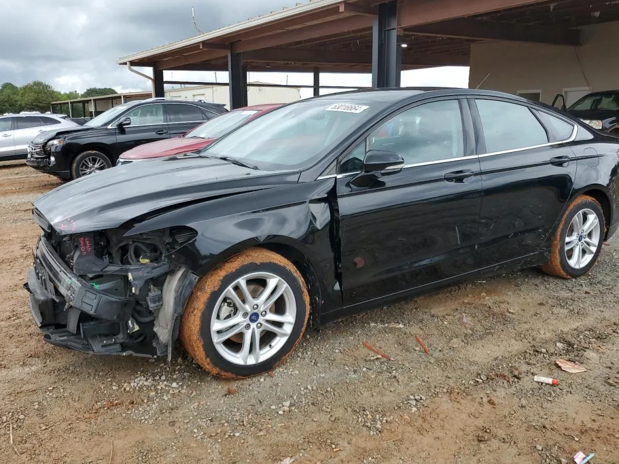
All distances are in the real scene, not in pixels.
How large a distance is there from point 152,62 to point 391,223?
19.4 metres

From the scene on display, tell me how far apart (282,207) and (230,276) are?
0.50 metres

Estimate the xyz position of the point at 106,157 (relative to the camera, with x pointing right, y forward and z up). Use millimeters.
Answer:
(-3959, 10141, 1452)

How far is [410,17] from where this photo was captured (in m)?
9.75

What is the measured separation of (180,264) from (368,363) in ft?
4.40

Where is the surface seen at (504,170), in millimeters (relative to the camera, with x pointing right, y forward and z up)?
(1475, 3930, 464)

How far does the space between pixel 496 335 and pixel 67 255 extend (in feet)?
9.47

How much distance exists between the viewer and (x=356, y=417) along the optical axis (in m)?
2.75

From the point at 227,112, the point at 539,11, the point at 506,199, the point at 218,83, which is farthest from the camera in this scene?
the point at 218,83

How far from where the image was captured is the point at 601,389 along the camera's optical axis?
9.83 ft

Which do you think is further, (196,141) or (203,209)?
(196,141)

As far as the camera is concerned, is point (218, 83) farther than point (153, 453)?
Yes

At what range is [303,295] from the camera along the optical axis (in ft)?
10.4

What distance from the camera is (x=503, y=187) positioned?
12.8ft

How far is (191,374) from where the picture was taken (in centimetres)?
314

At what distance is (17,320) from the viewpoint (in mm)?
3880

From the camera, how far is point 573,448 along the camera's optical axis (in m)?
2.49

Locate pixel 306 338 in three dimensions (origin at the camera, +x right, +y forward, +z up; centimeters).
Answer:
(-2, 360, -73)

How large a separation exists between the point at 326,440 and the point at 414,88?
2.59 m

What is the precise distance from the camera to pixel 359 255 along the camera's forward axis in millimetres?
3294

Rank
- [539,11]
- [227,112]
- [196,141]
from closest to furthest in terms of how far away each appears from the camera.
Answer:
[196,141] < [227,112] < [539,11]

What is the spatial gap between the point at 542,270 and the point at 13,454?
4267mm
